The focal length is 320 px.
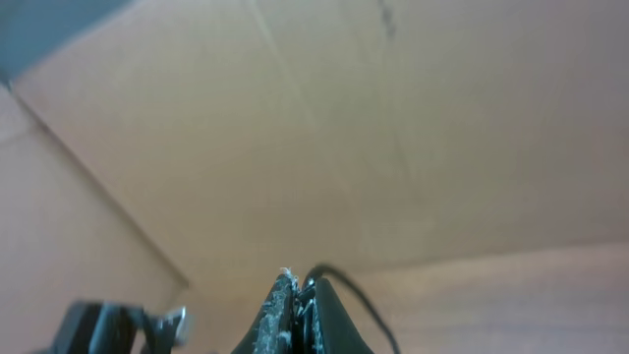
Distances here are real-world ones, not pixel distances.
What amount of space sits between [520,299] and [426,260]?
0.667ft

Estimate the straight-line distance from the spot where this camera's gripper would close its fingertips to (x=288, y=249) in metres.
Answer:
0.778

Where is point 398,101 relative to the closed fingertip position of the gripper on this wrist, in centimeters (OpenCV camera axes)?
(15.0, -16.1, 45.5)

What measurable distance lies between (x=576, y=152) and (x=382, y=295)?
471 millimetres

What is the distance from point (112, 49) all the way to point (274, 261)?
0.635m

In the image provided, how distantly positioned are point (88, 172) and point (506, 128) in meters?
1.026

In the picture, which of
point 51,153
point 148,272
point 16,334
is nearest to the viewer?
point 16,334

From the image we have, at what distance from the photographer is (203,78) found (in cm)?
61.8

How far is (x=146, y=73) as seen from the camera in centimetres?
64.9

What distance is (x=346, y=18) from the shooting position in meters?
0.492

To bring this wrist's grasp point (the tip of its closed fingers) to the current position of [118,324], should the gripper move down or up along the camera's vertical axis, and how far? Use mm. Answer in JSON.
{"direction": "down", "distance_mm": 125}

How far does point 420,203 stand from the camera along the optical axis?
0.664 meters

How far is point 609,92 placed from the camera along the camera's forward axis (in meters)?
0.464

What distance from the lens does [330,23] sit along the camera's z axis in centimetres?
50.3

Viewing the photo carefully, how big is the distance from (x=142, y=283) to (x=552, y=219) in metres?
1.115

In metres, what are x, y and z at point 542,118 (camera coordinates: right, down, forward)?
(0.370, -0.091, 0.507)

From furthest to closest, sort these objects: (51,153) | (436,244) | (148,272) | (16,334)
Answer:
(148,272), (51,153), (16,334), (436,244)

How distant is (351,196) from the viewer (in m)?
0.699

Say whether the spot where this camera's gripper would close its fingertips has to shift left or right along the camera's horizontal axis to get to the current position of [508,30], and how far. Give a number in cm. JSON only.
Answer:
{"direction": "right", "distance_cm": 28.1}

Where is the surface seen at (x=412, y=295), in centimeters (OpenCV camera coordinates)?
(22.2, 26.6, 70.3)

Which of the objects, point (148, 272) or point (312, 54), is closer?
point (312, 54)

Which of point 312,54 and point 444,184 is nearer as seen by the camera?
point 312,54

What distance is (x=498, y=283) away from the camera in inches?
24.85

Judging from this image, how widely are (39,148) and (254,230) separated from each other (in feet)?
2.095

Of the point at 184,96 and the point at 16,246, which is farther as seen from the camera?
the point at 16,246

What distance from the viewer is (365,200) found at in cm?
69.5

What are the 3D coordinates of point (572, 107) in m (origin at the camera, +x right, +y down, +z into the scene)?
(0.403, -0.104, 0.488)
